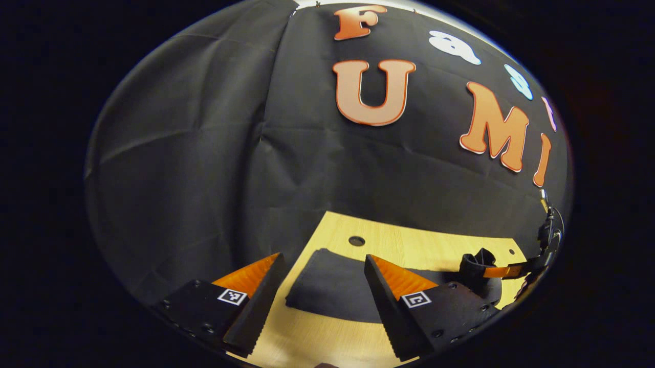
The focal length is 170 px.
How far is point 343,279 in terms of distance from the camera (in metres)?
0.33

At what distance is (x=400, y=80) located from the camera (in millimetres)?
439

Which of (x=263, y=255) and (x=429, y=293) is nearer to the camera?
(x=429, y=293)

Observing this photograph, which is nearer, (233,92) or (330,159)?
(233,92)

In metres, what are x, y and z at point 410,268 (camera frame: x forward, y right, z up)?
(0.363, 0.235, -0.259)

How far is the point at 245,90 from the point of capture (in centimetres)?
47.2

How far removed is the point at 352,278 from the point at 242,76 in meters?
0.84

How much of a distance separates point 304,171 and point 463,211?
2.369 feet

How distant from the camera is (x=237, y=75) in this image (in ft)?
1.36

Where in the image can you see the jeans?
(333, 286)

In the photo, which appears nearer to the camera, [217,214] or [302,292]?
[302,292]

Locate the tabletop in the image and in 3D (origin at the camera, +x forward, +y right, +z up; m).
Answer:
(409, 239), at (0.492, 0.289, -0.211)

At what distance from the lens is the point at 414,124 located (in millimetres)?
492

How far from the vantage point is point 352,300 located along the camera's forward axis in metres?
0.27

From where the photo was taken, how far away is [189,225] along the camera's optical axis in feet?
1.27

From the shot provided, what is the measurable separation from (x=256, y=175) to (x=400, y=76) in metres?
0.75

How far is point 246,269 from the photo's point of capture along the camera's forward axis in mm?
106

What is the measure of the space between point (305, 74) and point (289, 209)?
2.287 feet

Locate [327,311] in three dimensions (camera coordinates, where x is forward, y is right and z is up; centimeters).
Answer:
(24.0, 0.2, -28.5)
